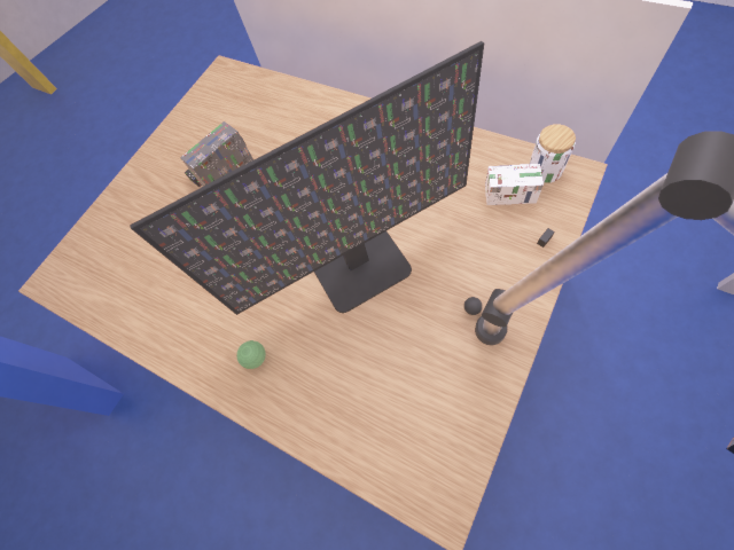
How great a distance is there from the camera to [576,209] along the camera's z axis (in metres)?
1.10

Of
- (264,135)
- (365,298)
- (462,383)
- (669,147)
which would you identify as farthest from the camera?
(669,147)

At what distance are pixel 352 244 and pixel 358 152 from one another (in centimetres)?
27.5

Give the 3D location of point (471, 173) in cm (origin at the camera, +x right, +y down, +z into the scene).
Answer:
(29.0, -28.0, 118.3)

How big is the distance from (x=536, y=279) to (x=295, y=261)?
48.5cm

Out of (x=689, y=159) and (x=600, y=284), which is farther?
(x=600, y=284)

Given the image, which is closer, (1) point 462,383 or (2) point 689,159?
(2) point 689,159

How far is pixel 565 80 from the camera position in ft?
3.89

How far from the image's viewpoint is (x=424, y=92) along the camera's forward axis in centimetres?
70.5

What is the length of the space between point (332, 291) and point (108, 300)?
0.62 m

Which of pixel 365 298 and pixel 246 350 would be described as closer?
pixel 246 350

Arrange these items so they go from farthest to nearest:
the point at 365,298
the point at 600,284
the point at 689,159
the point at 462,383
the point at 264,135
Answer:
1. the point at 600,284
2. the point at 264,135
3. the point at 365,298
4. the point at 462,383
5. the point at 689,159

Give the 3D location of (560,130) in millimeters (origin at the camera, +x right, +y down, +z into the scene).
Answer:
(471, -353, 1045)

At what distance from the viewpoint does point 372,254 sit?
43.60 inches

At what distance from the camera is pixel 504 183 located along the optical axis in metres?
1.06

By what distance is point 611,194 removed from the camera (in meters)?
2.00

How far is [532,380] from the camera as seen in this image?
1699 mm

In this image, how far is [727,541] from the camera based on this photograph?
1411 millimetres

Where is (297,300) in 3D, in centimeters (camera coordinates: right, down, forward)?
(-17.7, 6.6, 109.2)

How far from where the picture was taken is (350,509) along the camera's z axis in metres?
1.60

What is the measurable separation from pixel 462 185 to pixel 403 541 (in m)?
1.28

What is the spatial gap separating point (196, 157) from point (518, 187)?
81.1 centimetres

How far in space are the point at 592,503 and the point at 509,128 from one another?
132.9 centimetres
